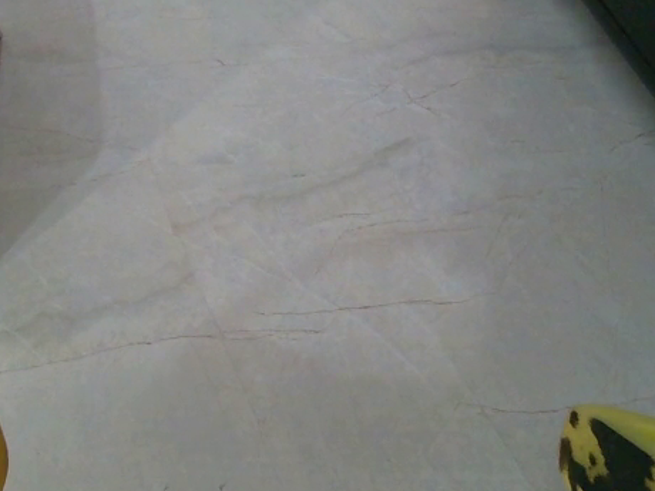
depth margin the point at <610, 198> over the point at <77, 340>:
27 mm
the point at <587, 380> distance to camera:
160 mm
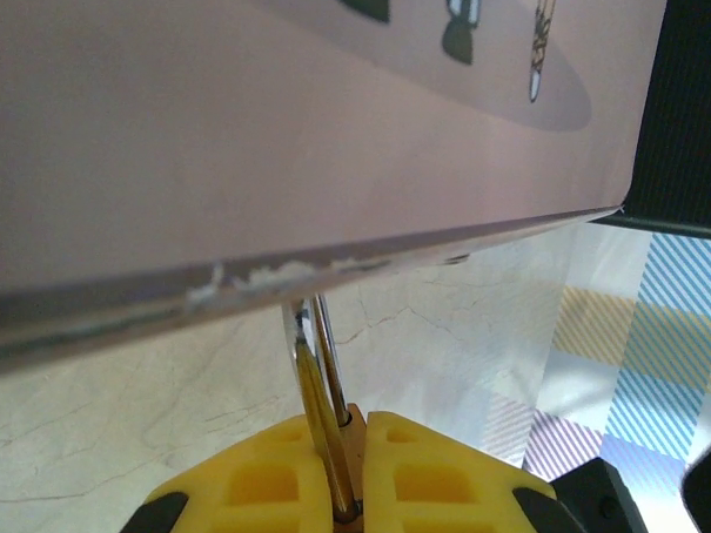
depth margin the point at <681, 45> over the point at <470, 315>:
63 mm
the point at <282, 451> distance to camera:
73 mm
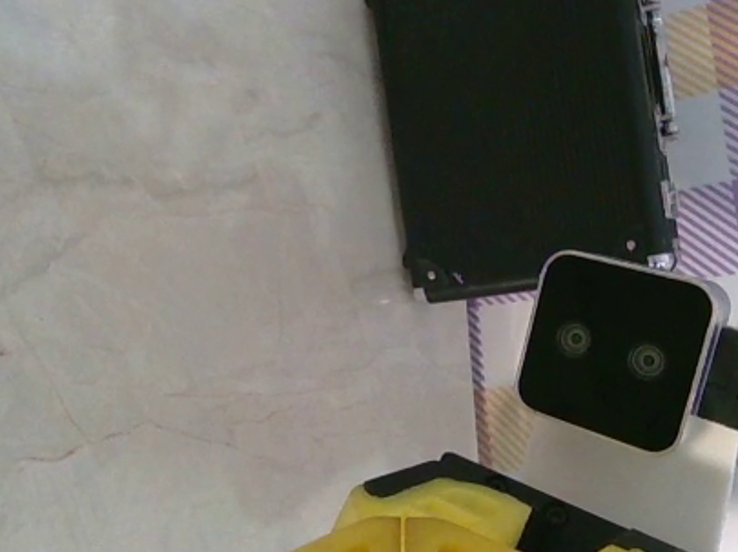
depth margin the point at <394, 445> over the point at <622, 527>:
398 mm
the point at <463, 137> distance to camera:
561 mm
